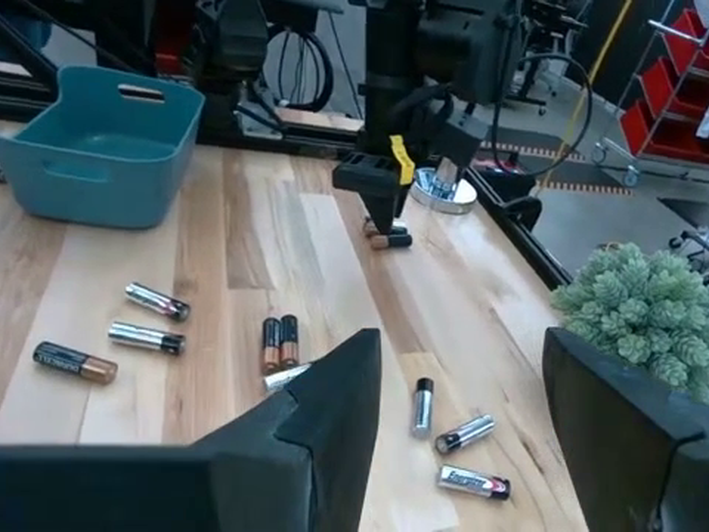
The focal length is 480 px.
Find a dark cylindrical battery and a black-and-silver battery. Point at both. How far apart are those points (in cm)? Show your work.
Dark cylindrical battery: pixel (98, 370), depth ≈ 30.7 cm
Black-and-silver battery: pixel (474, 429), depth ≈ 35.5 cm
Gap in the image plane ≈ 25.6 cm
Depth gap = 35.5 − 30.7 = 4.8 cm
Distance = √(gap in the image plane² + depth gap²) = √(25.6² + 4.8²) = 26.0 cm
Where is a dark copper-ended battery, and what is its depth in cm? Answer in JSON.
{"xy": [271, 324], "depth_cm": 38.2}
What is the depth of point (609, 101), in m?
4.300
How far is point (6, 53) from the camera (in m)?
0.499
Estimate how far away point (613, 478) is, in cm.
7.3
